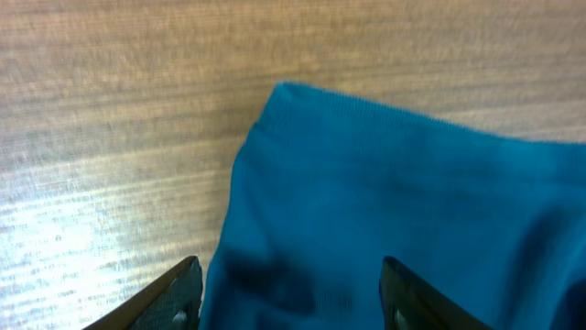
You point straight at the blue fabric at (369,182) after moving 34mm to the right and 8mm up.
The estimated depth of the blue fabric at (369,182) from the camera is 130mm.
